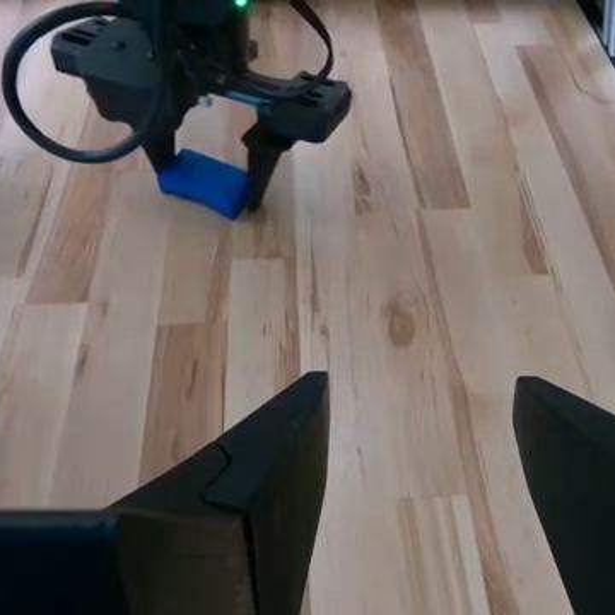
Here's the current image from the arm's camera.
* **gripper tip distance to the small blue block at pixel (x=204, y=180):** 32.7 cm.
